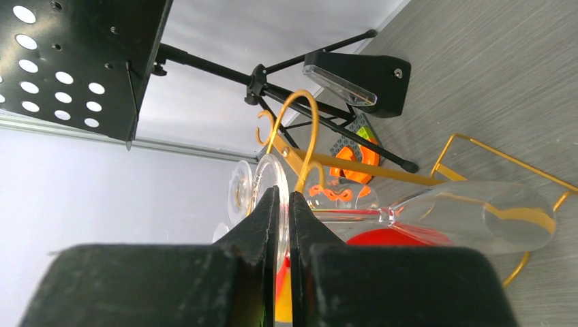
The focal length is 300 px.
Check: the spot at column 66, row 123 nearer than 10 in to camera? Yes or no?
No
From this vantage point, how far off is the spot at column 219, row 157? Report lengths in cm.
109.5 cm
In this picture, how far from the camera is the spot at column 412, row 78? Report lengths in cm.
55.3 cm
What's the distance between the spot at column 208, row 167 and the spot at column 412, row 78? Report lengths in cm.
76.3 cm
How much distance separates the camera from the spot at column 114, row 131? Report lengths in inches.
21.3 in
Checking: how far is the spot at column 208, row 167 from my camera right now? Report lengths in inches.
42.3 in
